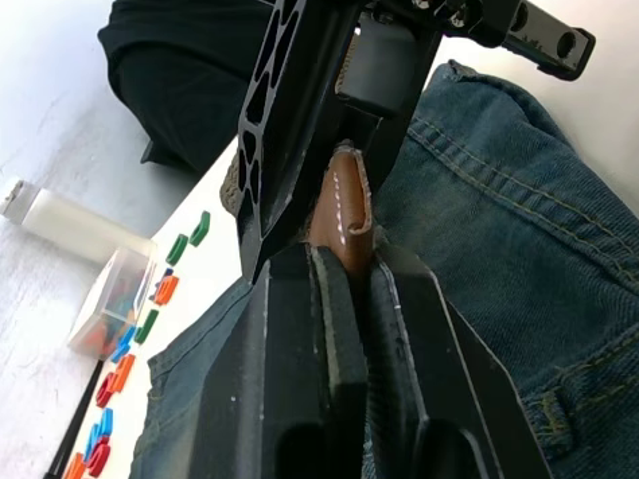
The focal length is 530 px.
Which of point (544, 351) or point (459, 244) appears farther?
point (459, 244)

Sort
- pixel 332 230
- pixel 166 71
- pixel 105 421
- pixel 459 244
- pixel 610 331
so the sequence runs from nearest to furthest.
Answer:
pixel 332 230 < pixel 610 331 < pixel 459 244 < pixel 105 421 < pixel 166 71

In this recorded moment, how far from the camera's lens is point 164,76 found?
84.7 centimetres

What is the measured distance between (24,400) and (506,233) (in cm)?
62.5

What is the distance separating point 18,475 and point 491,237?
60.4 centimetres

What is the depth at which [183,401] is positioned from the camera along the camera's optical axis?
40.2 centimetres

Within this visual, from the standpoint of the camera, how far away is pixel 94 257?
75.7 centimetres

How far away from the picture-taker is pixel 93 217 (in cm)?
76.6

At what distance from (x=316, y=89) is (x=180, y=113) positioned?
0.790m

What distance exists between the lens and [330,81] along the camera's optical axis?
0.115 meters

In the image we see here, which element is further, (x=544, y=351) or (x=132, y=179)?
(x=132, y=179)

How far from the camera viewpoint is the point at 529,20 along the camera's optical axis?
0.135 metres

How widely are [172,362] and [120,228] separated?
385mm

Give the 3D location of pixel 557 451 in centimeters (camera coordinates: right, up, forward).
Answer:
(5.4, -4.8, 12.1)

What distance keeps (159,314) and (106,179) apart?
0.352 meters

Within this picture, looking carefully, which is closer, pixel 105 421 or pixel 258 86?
pixel 258 86

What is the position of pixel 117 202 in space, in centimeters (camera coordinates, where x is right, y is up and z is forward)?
(-31.1, 5.7, 81.6)

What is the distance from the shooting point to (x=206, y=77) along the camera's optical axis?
844mm

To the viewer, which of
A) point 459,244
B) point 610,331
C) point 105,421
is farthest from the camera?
point 105,421

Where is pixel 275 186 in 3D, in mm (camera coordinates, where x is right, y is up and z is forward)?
(-11, 13, 129)

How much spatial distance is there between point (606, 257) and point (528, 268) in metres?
0.028

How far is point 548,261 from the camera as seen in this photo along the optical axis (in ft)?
0.534

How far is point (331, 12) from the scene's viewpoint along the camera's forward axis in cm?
11.4
